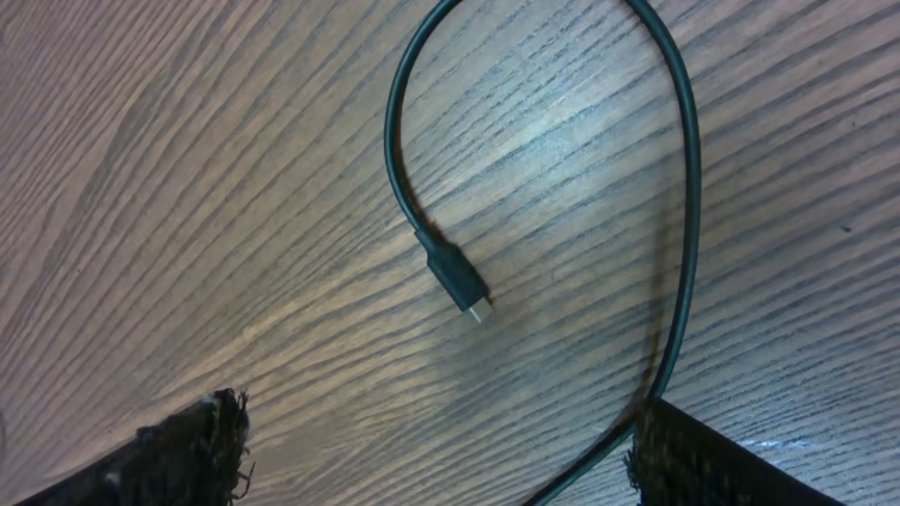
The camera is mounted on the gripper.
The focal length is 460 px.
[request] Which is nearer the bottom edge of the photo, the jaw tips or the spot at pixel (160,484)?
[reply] the spot at pixel (160,484)
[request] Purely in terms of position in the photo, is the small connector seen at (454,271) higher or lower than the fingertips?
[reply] higher
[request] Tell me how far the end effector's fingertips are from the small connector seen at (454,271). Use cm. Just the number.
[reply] 8.1
